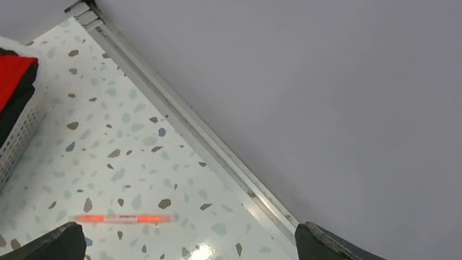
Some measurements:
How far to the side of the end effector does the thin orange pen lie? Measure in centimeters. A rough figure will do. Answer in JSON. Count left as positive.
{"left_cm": 15}

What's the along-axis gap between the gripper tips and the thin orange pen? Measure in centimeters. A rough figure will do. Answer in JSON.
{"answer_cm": 22}

